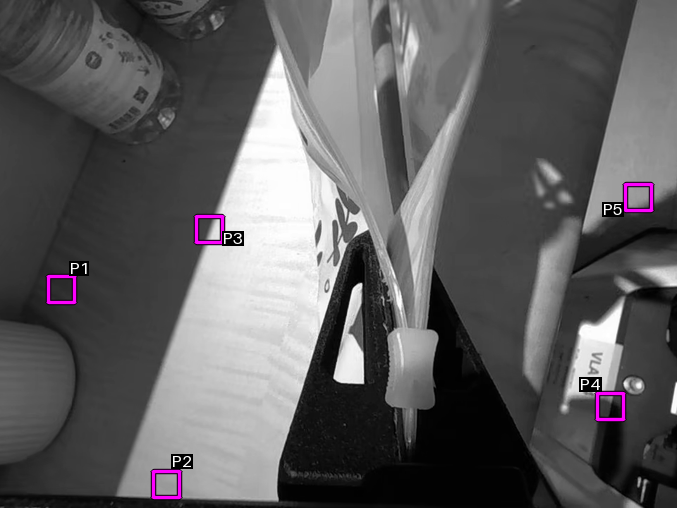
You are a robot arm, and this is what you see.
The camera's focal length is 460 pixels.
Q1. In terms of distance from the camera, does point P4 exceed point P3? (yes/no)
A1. yes

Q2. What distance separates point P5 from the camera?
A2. 89.6 centimetres

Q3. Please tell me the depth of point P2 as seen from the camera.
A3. 26.2 centimetres

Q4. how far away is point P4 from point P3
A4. 59.1 centimetres

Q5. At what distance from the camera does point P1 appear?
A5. 34.2 centimetres

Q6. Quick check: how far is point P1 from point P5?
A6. 98.3 centimetres

